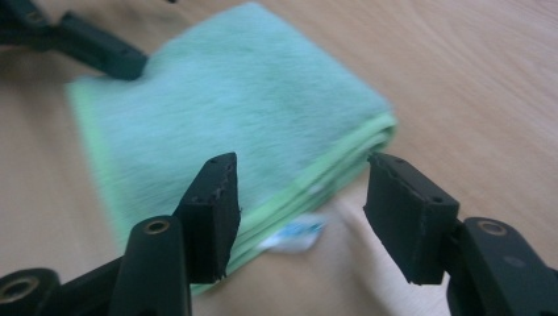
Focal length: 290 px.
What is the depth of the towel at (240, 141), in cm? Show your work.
Real size ≈ 13.6 cm
Endpoints: (105, 204), (364, 84)
Apparent size = sqrt((364 - 105)^2 + (204 - 84)^2) = 285 px
Depth = focal length * real size / apparent size = 290 * 13.6 / 285 = 13.8 cm
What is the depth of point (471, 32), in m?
0.18
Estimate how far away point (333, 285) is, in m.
0.12
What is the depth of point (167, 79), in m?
0.17
